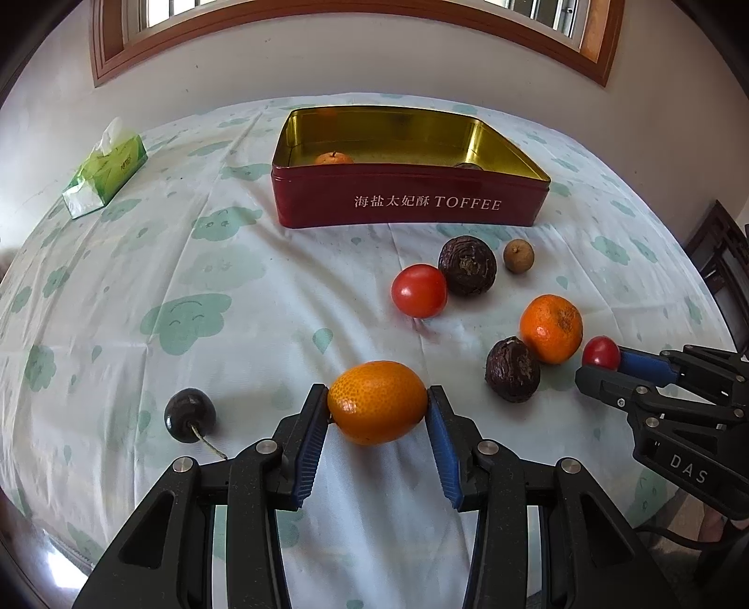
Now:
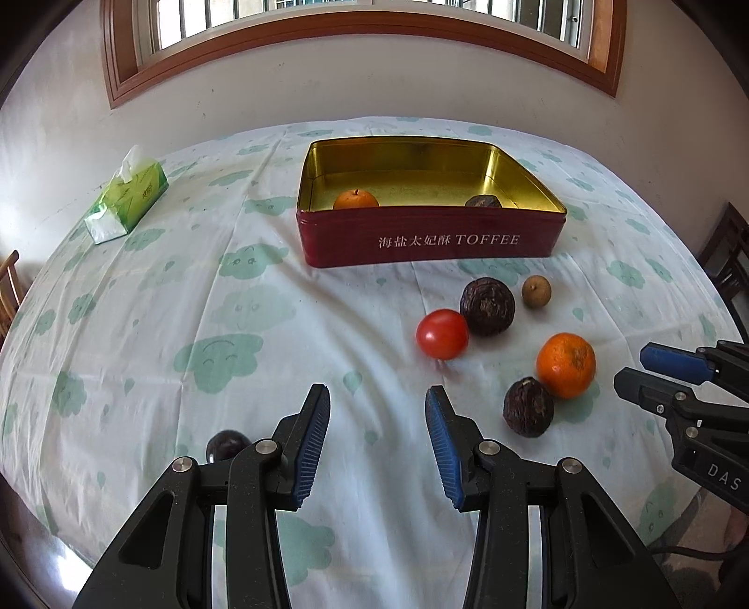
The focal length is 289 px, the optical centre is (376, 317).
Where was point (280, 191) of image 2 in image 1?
[257, 158]
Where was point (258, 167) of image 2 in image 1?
[237, 138]
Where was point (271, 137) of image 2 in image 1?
[252, 111]
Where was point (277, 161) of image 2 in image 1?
[257, 132]
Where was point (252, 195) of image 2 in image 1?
[230, 162]
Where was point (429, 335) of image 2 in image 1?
[404, 291]
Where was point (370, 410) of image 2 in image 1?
[340, 369]
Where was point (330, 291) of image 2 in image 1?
[303, 250]
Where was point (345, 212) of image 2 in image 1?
[321, 168]
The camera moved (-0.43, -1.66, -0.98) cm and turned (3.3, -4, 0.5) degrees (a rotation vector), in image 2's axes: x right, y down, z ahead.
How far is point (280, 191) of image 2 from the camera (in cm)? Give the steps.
Match in image 1: (257, 158)
Lens distortion: too large to triangulate
Estimated depth ≈ 30.9 cm
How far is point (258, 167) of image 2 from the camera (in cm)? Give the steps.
Match in image 1: (237, 138)
Lens distortion: too large to triangulate
Estimated depth ≈ 36.3 cm
